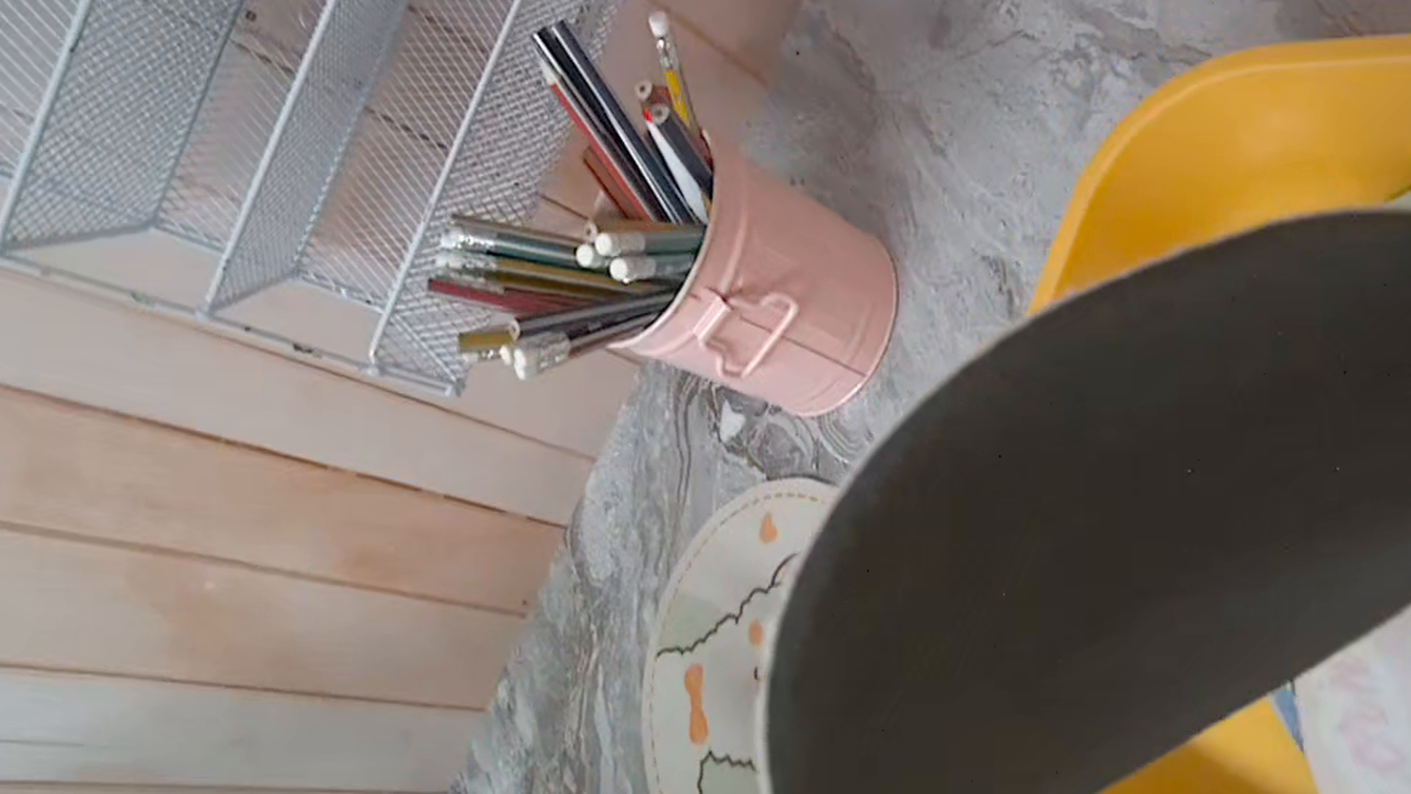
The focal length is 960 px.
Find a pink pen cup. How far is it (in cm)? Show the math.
Location: (776, 325)
Opposite edges: (731, 387), (826, 207)
Size in pixels = √((826 − 731)² + (387 − 207)²) = 204 px
True size ≈ 8.3 cm
Distance from the camera = focal length × true size / size in pixels = 960 × 8.3 / 204 = 39.1 cm
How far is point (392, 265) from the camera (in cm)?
50.5
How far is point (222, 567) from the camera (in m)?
0.522
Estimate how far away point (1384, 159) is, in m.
0.287
